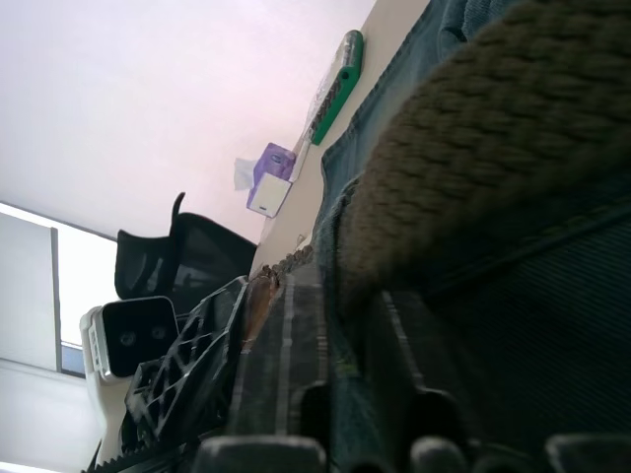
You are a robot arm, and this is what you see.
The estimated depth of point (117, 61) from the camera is 97.9 cm.
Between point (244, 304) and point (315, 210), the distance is 36.5 cm.
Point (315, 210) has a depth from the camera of 49.7 cm.
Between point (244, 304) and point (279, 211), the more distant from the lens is point (279, 211).
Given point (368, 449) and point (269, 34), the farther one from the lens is point (269, 34).
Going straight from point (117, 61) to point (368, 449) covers 113.4 cm.
